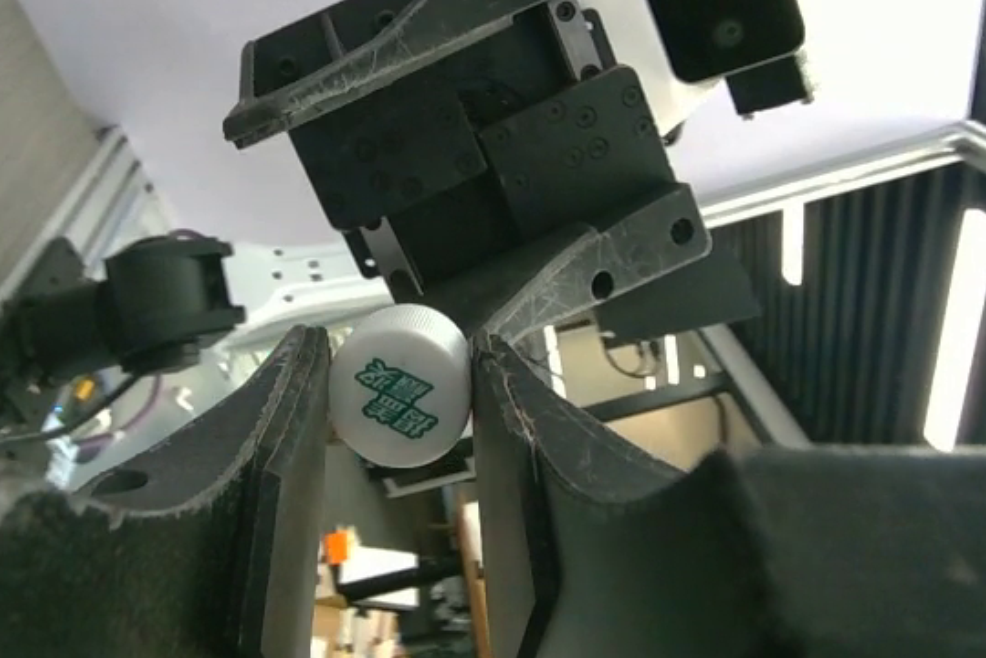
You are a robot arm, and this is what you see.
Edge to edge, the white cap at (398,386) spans 2.1 centimeters.
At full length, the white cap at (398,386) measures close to 3.0 centimeters.
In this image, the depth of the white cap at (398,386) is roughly 13.3 centimeters.
